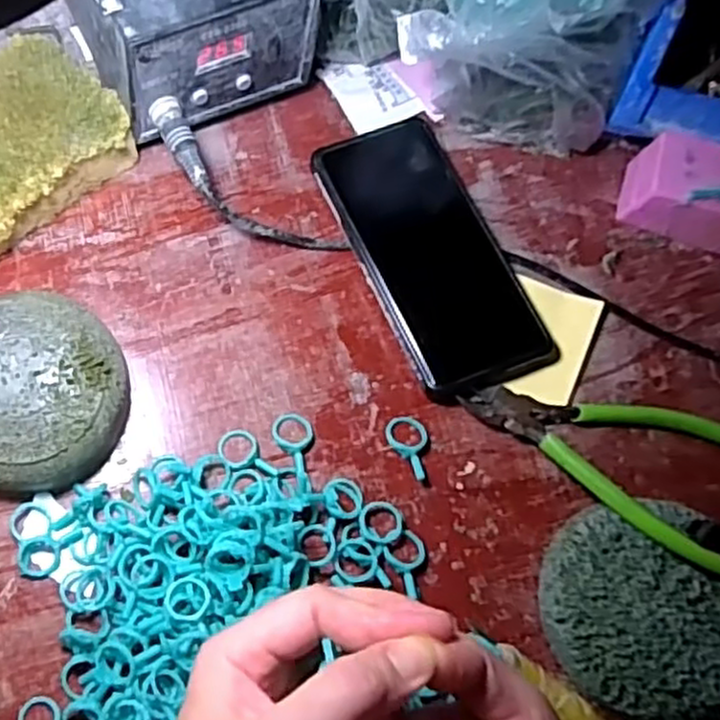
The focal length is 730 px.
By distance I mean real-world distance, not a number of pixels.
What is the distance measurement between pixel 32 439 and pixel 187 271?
0.454ft

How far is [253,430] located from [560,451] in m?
0.16

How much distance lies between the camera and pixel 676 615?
15.82 inches

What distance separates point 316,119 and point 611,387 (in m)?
0.23

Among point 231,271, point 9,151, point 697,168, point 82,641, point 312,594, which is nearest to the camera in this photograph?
point 312,594

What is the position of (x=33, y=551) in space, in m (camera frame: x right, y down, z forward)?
(-0.168, 0.099, 0.347)

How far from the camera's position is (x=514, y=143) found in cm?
48.9

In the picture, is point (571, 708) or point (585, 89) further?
point (585, 89)

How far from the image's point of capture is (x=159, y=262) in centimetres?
41.8

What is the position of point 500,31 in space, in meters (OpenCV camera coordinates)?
(0.064, -0.166, 0.407)

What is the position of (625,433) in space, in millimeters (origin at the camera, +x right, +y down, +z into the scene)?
(136, 41, 455)

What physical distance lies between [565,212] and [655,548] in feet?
0.66

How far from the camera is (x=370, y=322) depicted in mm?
438

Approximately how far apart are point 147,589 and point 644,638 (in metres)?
0.24

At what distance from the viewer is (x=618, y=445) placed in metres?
0.45

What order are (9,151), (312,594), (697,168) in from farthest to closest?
(697,168)
(9,151)
(312,594)

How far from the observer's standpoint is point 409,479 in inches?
16.28

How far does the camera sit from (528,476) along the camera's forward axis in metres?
0.43

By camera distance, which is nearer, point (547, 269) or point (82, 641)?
point (82, 641)

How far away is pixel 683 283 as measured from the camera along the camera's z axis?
496mm

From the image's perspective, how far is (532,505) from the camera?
0.43 meters

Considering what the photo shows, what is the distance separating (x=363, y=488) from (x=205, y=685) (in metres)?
0.17

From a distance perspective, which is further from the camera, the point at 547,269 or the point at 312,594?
the point at 547,269
